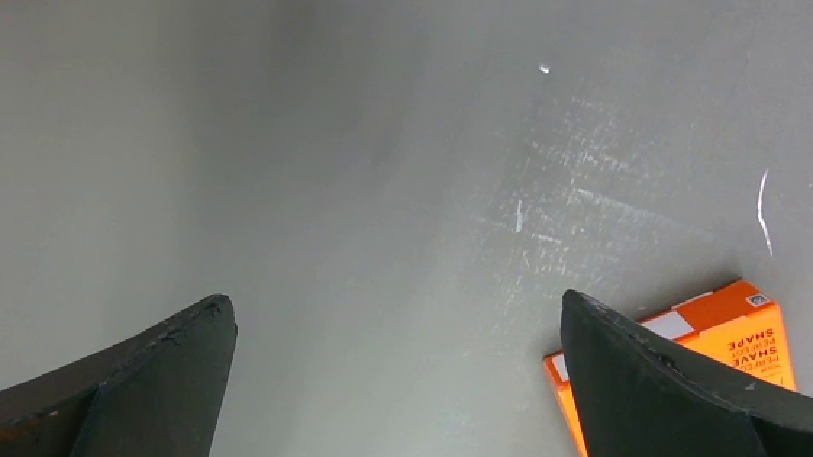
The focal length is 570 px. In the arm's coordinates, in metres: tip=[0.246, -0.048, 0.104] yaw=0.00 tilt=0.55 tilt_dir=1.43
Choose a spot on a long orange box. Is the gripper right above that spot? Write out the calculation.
Long orange box: pixel (729, 324)
Spot straight below the gripper: (379, 209)
Offset right in the picture ≈ 0.145 m
Offset up in the picture ≈ -0.047 m
Picture right, in the arm's axes = (cos(yaw), sin(yaw)) = (cos(0.00), sin(0.00)) = (1.000, 0.000)
Picture up, in the arm's axes = (-sin(yaw), cos(yaw)) = (0.000, 1.000)
Move = offset right · picture right + offset up · picture up = 0.145 · (1.000, 0.000) + (-0.047) · (0.000, 1.000) = (0.145, -0.047) m
New position = tip + move = (0.246, -0.048) + (0.145, -0.047) = (0.391, -0.095) m
Distance to move = √(0.145² + (-0.047)²) = 0.152 m
Lined up (within 0.02 m)? 0.152 ≥ 0.02, so no
